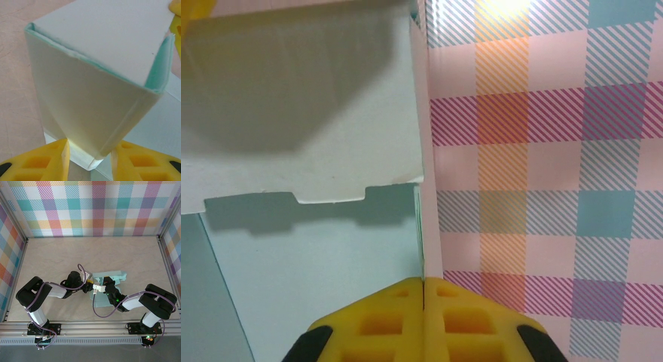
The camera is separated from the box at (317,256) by 13.9 centimetres.
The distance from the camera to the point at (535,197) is 54.4 centimetres.
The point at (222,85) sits 6.1 centimetres from the camera.
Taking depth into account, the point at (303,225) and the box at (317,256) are 1.6 centimetres apart.
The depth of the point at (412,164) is 6.7 centimetres.
